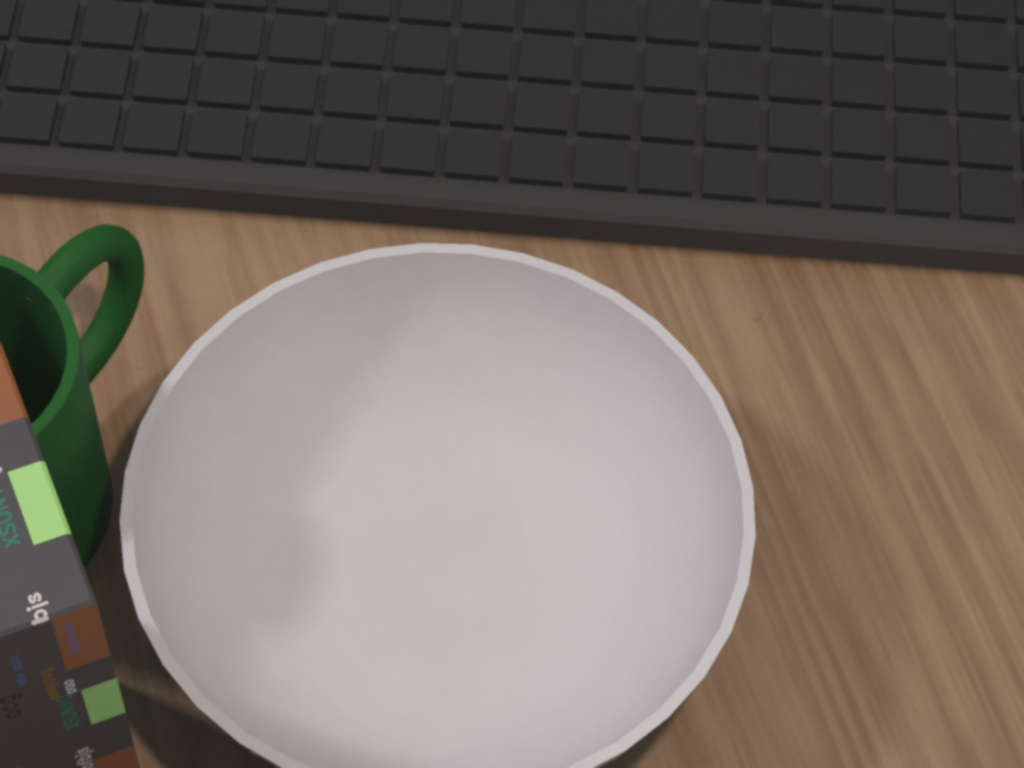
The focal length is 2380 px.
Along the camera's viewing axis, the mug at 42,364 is 64.2 centimeters out.
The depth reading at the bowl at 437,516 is 65.4 centimeters.
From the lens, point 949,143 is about 71.4 centimeters away.
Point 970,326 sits 69.7 centimeters from the camera.
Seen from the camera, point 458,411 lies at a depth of 66.7 centimeters.
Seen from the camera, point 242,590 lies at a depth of 63.4 centimeters.
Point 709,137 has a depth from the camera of 70.9 centimeters.
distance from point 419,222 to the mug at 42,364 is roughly 12.5 centimeters
